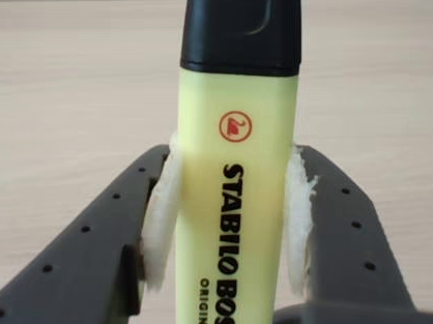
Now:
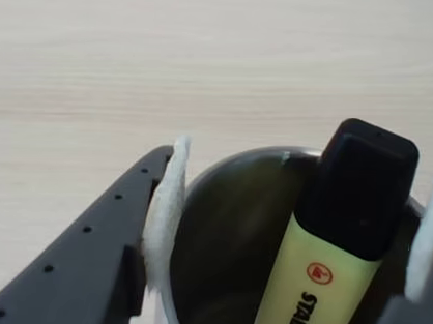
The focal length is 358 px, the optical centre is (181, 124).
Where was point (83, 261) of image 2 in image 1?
on the gripper
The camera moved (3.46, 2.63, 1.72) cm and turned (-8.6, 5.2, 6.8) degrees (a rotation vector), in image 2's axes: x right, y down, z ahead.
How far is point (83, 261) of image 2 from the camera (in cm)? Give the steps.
Match in image 1: it moves with the camera, so can't triangulate
Depth ~ 7.2 cm
